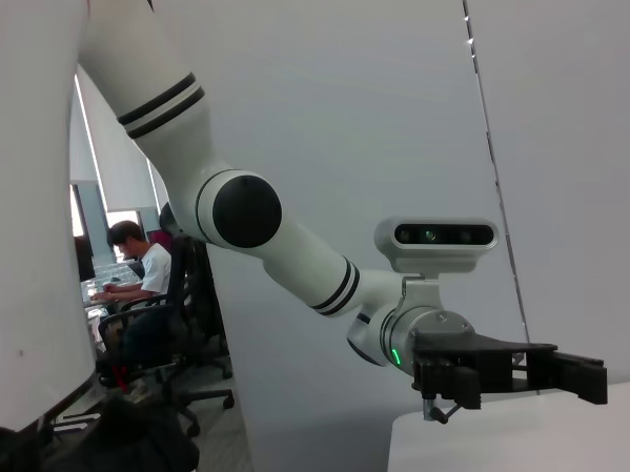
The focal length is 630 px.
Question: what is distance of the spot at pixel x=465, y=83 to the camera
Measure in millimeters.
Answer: 780 mm

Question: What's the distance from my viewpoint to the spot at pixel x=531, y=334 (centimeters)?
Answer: 79.9 cm

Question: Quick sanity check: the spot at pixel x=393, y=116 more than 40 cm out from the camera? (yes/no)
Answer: Yes

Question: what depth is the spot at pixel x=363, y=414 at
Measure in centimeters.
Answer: 85.3 cm

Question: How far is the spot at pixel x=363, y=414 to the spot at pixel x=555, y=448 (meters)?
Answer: 0.267 m

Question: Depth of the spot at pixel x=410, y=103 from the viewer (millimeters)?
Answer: 792 mm

